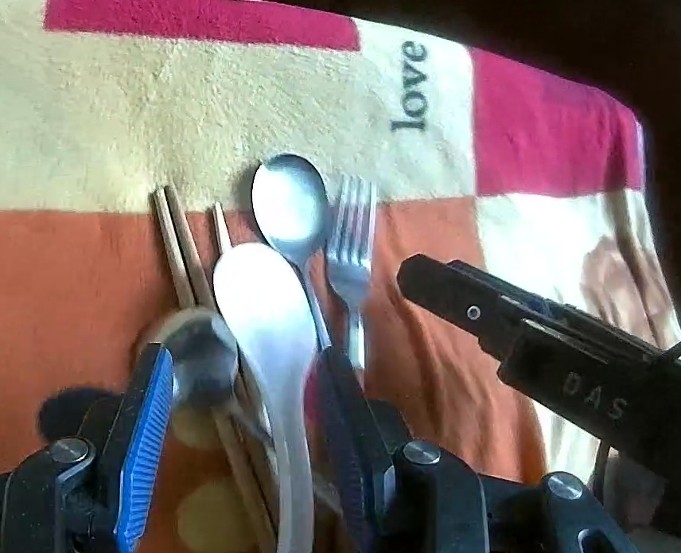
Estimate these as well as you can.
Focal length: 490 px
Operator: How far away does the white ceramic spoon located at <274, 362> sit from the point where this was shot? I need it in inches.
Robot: 7.2 in
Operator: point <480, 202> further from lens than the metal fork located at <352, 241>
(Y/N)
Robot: Y
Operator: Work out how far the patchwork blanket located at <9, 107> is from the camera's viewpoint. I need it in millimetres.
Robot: 166 mm
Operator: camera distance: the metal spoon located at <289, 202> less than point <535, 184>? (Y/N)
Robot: Y
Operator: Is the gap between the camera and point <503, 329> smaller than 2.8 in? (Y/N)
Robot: N
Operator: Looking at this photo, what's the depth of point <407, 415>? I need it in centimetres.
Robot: 21.9 cm
